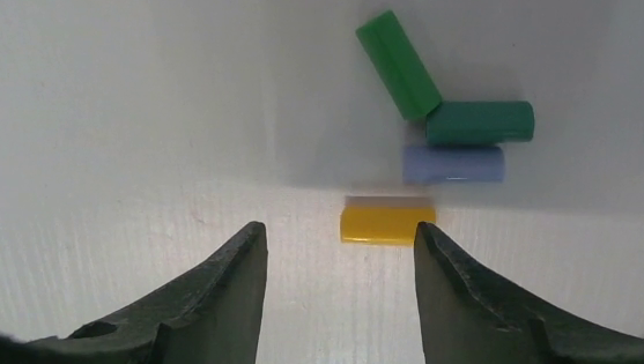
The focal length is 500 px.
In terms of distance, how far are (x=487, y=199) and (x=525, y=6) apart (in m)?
0.06

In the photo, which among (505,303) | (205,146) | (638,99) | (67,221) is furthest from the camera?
(67,221)

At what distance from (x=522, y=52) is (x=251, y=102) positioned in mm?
82

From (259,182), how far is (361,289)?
52 millimetres

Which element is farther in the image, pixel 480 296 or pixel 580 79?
pixel 580 79

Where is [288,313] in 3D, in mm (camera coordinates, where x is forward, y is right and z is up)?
(185, -12, -48)

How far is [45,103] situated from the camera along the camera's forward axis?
0.17m

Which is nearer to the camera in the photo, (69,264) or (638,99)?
(638,99)

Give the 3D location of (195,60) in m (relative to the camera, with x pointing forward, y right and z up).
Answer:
(0.156, -0.039, 0.038)

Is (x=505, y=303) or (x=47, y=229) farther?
(x=47, y=229)

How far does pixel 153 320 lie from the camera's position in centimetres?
8.0

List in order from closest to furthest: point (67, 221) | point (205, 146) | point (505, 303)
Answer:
point (505, 303) < point (205, 146) < point (67, 221)

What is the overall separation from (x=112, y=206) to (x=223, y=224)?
0.04m

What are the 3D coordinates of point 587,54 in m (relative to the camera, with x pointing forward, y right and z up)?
(0.135, 0.074, 0.036)

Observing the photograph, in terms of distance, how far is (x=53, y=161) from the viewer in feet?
0.59

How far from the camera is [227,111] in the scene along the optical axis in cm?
16.0

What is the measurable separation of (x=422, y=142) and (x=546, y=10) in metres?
0.05

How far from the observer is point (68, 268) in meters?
0.20

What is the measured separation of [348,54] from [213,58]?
0.138ft

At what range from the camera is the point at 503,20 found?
13.6 centimetres

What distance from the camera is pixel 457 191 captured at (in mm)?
156

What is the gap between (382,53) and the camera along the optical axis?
139 mm

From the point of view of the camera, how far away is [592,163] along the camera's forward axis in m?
0.14
